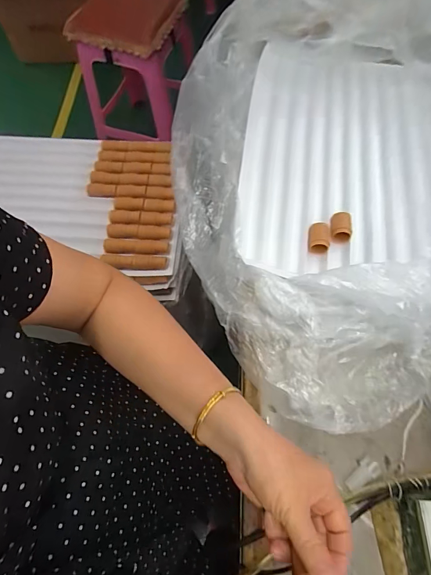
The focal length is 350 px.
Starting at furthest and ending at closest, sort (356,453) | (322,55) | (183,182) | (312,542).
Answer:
1. (322,55)
2. (183,182)
3. (356,453)
4. (312,542)

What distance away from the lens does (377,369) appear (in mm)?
382

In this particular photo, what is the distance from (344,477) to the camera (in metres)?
0.358

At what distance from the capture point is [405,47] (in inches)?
22.04

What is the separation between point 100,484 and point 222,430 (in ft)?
0.367

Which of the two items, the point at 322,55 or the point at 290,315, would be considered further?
the point at 322,55

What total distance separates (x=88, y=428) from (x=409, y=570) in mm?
321

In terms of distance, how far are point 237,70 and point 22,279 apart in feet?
1.626

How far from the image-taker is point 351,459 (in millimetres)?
365

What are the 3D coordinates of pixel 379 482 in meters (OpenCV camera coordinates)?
(0.163, 0.195, 0.347)

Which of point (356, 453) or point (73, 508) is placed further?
point (356, 453)

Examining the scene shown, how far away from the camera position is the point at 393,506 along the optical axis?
34.7 cm

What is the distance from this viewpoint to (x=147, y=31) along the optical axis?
1215mm

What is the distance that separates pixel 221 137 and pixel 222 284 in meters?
0.225

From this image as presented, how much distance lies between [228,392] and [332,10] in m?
0.530

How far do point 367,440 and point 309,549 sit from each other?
0.166 meters

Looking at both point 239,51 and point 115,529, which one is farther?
point 239,51

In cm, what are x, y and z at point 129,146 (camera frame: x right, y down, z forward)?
(-17.7, -29.0, 71.2)

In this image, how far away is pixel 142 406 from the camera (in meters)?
0.417

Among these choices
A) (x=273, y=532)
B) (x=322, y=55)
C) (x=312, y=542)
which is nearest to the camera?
(x=312, y=542)

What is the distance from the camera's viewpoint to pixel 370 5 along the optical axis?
50.4cm

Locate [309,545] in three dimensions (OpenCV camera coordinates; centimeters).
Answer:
(6.5, 17.9, 24.1)

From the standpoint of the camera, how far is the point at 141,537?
1.114 ft
